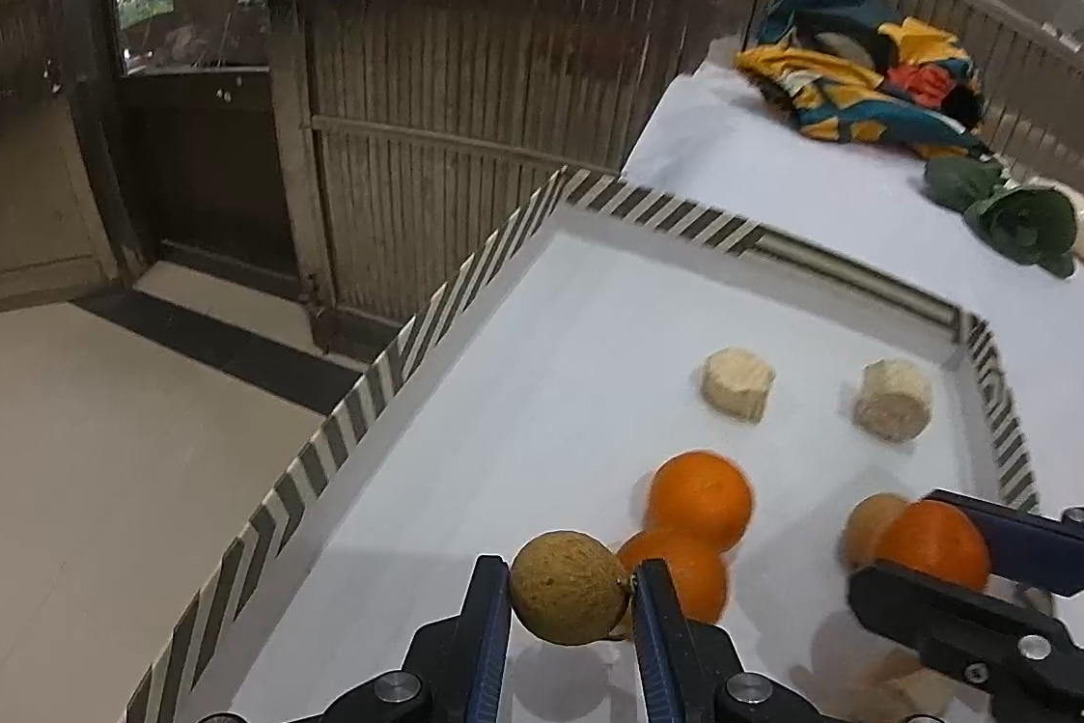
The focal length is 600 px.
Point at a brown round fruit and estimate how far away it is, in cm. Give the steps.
Location: (567, 580)
Endpoints: (569, 531), (569, 645)
Size in the image = 645 - 531 = 114 px
Actual size ~ 2.3 cm
Depth = focal length * actual size / size in the image = 600 * 2.3 / 114 = 12.1 cm
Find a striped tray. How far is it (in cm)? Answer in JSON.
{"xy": [159, 702], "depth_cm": 10.2}
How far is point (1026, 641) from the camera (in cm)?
8.5
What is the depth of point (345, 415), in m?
0.157
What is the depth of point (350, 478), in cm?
17.0
